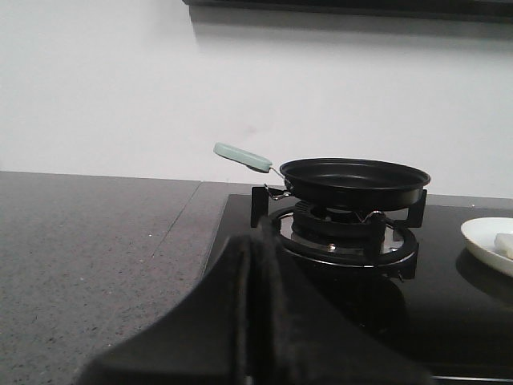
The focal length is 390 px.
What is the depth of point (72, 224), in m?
0.50
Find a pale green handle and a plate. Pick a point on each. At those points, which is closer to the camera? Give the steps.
Pale green handle: at (259, 164), depth ≈ 41.2 cm
Plate: at (479, 232), depth ≈ 48.0 cm
Depths: 41.2 < 48.0
Closer to the camera: pale green handle
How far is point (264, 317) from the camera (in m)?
0.08
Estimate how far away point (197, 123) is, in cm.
72.5
